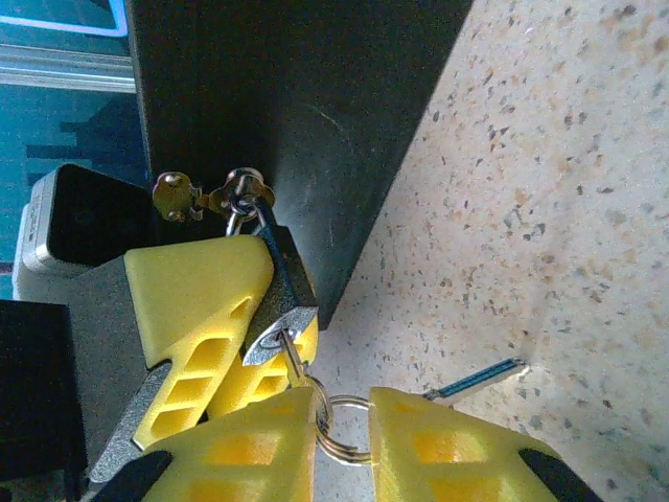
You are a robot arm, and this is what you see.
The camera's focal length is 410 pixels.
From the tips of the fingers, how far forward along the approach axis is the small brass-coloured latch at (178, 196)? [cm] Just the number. 6.0
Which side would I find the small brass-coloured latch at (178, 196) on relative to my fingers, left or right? left
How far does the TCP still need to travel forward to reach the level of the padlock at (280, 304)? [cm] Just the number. 2.5
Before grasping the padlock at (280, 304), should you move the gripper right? no
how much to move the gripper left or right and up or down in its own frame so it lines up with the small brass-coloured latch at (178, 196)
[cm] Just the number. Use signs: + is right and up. [-5.3, 3.1]
